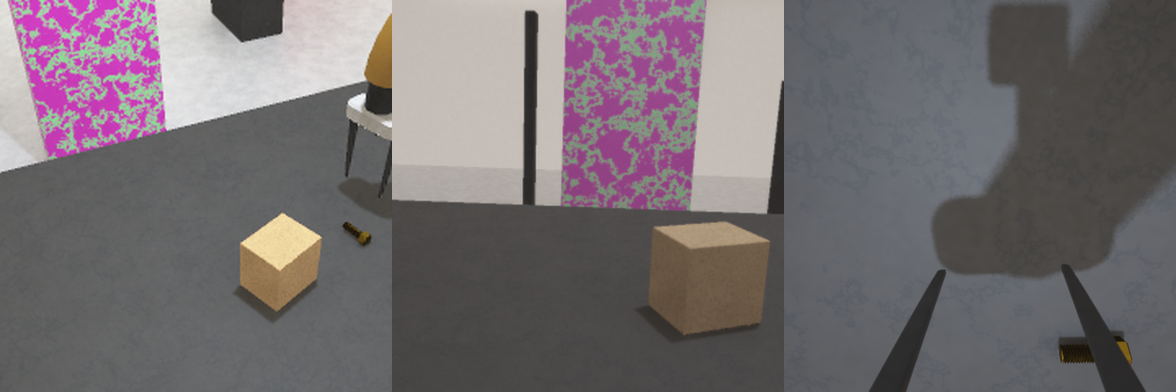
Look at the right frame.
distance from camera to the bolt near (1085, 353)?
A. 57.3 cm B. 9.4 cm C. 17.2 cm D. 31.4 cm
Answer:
C. 17.2 cm
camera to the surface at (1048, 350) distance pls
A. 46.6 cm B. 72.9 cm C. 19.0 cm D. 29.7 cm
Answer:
C. 19.0 cm
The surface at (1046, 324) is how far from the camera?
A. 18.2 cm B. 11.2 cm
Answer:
A. 18.2 cm
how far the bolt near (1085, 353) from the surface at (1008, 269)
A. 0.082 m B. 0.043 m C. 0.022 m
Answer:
A. 0.082 m
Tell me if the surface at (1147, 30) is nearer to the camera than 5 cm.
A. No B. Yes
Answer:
A. No
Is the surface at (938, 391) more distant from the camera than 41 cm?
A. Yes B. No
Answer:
B. No
